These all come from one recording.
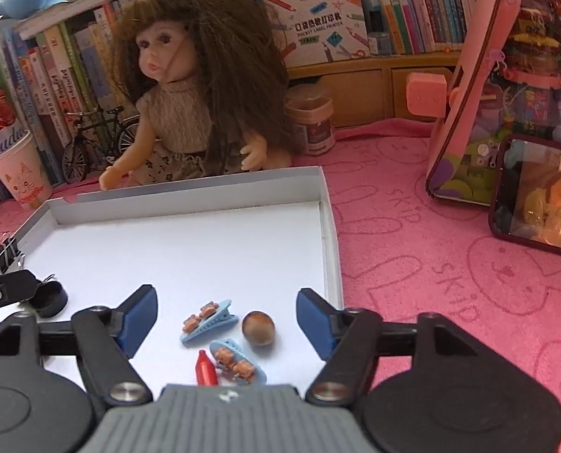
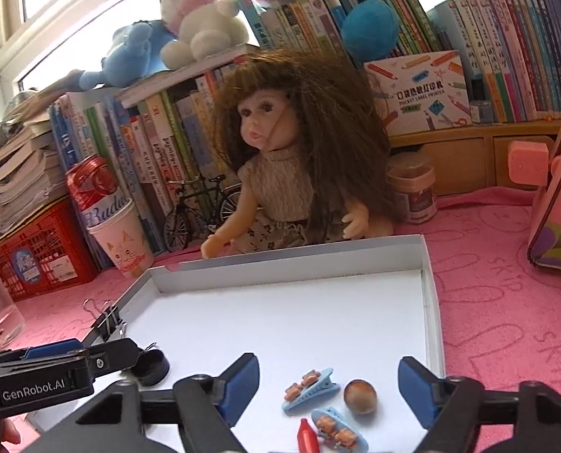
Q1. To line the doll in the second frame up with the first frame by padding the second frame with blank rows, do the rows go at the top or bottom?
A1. Bottom.

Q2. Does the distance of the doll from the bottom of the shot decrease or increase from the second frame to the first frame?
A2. Increase.

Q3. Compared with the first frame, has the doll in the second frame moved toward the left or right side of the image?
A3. Right.

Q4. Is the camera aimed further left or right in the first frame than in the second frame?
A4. Right.

